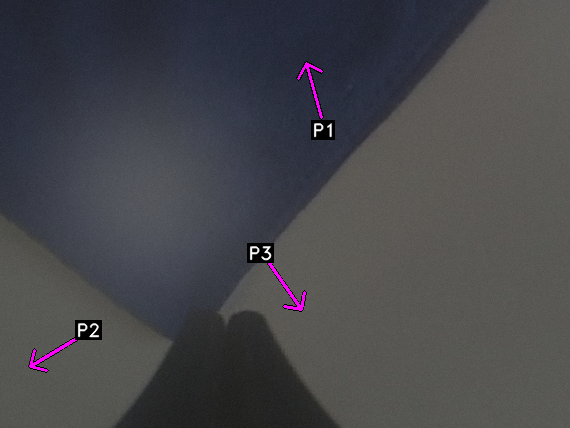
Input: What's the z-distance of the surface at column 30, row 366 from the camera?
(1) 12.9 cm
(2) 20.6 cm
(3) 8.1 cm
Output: 2
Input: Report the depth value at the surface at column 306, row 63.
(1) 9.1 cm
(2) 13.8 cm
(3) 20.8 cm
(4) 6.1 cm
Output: 3
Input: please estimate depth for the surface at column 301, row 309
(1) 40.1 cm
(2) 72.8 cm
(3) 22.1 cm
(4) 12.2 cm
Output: 3
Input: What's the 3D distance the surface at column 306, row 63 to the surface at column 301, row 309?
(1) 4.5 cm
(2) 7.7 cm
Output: 2
